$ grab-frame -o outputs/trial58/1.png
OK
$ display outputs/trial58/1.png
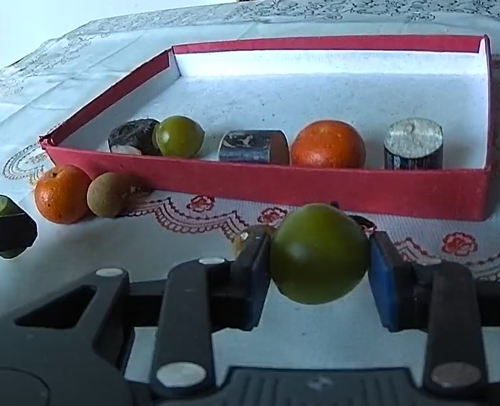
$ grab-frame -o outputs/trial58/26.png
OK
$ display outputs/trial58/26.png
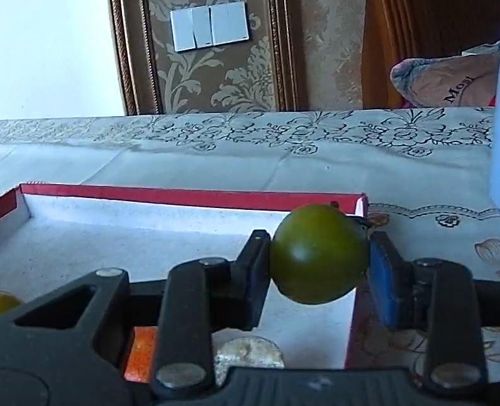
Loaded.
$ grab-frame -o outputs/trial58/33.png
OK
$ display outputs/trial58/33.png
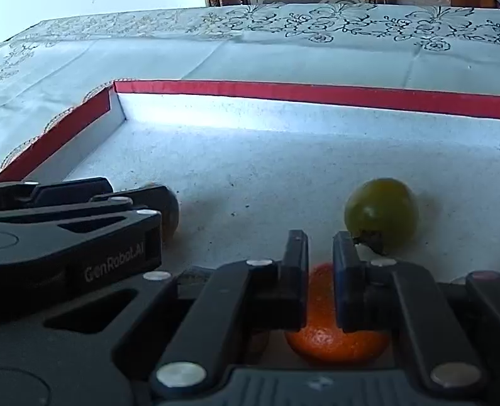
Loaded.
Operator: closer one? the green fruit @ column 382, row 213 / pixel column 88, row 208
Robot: That would be pixel column 88, row 208.
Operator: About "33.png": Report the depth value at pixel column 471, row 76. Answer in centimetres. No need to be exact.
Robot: Somewhere near 34 centimetres.
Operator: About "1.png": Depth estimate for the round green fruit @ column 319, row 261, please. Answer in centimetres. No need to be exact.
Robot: 13 centimetres.
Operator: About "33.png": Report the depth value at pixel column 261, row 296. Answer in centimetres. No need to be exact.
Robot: About 10 centimetres.
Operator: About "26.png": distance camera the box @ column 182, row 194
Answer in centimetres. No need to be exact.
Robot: Depth: 36 centimetres.
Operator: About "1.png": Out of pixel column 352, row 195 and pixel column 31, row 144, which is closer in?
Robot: Pixel column 352, row 195 is the nearer one.
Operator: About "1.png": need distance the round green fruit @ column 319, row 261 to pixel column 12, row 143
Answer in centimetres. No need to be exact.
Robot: Roughly 43 centimetres.
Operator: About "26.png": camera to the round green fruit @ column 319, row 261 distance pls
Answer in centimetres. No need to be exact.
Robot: The round green fruit @ column 319, row 261 sits about 13 centimetres away.
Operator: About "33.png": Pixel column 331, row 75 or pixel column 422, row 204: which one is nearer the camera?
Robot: The closer one is pixel column 422, row 204.
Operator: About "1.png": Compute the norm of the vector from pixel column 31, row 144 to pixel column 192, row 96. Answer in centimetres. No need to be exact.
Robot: Estimated: 17 centimetres.
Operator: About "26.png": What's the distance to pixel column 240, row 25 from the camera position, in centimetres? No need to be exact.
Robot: The camera is 100 centimetres from pixel column 240, row 25.
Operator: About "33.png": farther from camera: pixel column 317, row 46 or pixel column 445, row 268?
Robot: That's pixel column 317, row 46.
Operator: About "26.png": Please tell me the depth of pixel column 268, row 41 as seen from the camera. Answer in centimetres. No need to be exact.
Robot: Maybe 105 centimetres.
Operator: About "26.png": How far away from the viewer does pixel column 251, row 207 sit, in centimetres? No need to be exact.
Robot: Roughly 34 centimetres from the viewpoint.
